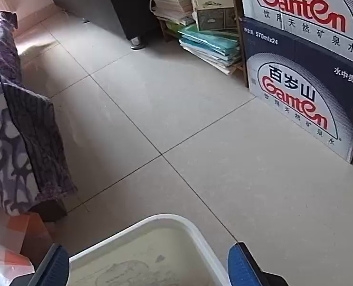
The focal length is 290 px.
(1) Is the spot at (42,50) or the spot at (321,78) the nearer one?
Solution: The spot at (321,78), it seems.
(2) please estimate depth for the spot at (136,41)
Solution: Around 45.8 inches.
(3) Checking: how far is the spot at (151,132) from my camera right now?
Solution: 31.5 inches.
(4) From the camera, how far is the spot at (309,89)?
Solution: I'd estimate 23.3 inches.
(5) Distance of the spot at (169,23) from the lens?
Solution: I'd say 41.4 inches.
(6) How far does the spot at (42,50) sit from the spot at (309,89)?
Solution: Around 58.7 inches.
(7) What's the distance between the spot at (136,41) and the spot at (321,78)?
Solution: Just about 32.3 inches.
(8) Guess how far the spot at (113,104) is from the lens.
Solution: It's 37.0 inches away.
